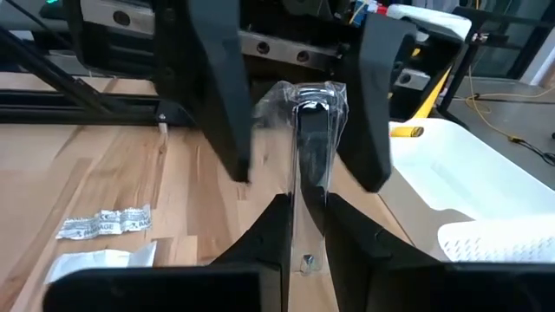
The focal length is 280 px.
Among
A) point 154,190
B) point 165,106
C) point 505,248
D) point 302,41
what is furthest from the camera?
point 165,106

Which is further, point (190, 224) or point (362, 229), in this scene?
point (190, 224)

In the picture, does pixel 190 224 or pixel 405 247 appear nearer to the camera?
pixel 405 247

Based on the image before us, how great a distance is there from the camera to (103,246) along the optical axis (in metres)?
0.26

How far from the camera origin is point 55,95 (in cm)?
43.1

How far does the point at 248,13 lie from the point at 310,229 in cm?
9.9

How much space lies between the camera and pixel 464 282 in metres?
0.04

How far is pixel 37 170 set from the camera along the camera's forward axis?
328mm

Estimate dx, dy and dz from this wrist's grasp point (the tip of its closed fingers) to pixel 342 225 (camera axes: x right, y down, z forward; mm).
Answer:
(6, 1, -32)

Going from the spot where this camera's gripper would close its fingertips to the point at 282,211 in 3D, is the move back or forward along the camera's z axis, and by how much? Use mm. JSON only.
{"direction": "back", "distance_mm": 22}

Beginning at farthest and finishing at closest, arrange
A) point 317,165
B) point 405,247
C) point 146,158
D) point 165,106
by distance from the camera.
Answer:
1. point 165,106
2. point 146,158
3. point 317,165
4. point 405,247

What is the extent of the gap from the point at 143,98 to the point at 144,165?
15.9 cm

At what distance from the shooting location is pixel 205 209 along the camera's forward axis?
317 mm

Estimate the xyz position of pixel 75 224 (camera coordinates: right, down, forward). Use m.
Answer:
(-0.204, 0.067, 0.274)

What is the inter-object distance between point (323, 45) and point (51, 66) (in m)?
0.40

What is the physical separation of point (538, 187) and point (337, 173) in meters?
0.23

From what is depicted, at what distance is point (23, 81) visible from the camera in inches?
18.85

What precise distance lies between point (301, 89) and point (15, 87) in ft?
1.92

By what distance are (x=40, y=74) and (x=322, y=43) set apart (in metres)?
0.40

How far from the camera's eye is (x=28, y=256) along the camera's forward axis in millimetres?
242

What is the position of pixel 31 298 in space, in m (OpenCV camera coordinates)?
(-0.194, 0.110, 0.215)

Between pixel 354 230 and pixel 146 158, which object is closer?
pixel 354 230

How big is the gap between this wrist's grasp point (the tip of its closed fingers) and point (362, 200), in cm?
27.5

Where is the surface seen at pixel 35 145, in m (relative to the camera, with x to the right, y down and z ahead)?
(-0.325, -0.015, 0.366)

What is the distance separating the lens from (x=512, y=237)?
25.3cm

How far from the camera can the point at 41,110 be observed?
15.90 inches

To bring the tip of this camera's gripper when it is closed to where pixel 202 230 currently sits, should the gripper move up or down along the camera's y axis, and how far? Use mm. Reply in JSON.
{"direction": "down", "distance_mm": 58}
